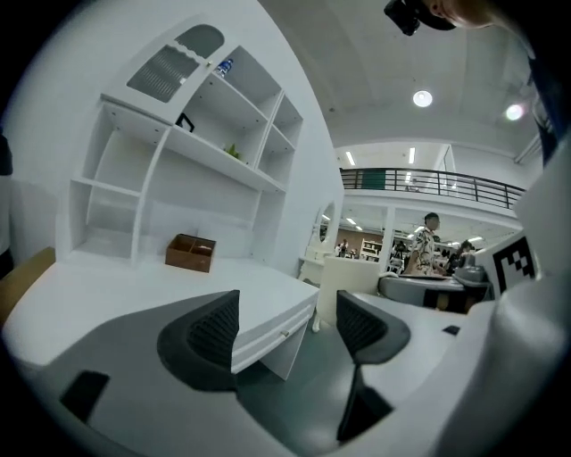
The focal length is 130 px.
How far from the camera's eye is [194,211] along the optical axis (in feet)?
2.16

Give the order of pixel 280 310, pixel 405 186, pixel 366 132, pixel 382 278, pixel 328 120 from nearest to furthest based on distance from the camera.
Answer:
1. pixel 382 278
2. pixel 280 310
3. pixel 405 186
4. pixel 366 132
5. pixel 328 120

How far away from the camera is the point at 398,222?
3.63 meters

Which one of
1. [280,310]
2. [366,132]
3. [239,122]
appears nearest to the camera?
[280,310]

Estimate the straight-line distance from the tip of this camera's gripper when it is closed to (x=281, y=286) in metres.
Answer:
0.52

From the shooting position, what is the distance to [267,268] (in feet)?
2.70

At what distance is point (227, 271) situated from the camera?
1.933 ft

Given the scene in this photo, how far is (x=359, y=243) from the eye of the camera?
571.6cm

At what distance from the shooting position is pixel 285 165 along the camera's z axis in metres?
0.89

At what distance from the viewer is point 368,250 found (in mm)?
5530

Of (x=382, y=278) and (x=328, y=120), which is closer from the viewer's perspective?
(x=382, y=278)

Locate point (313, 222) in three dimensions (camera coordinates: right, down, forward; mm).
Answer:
(335, -75, 1687)

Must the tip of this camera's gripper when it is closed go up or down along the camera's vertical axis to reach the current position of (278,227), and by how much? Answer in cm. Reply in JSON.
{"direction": "up", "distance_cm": 6.2}

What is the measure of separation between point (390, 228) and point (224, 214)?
13.703 feet

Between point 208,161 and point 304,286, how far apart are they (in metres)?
0.80

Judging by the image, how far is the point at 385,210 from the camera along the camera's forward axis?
3.59 meters

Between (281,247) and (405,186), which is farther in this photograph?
(405,186)

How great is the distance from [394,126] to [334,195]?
407.4cm

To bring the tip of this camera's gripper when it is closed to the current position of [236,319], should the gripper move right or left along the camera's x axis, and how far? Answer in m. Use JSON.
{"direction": "left", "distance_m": 0.043}

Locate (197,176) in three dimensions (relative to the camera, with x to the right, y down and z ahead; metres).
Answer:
(-0.489, -0.287, 0.633)

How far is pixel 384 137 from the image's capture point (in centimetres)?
335.1

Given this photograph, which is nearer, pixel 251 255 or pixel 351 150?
pixel 251 255

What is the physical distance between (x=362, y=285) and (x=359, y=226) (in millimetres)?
6172

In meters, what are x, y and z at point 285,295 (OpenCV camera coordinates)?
(-0.008, 0.264, 0.495)

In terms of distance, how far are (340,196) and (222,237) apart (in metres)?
2.23

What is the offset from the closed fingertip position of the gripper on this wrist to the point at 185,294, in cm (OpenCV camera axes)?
(-30.2, 13.6, 20.2)

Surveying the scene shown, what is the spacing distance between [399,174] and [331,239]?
365.5cm
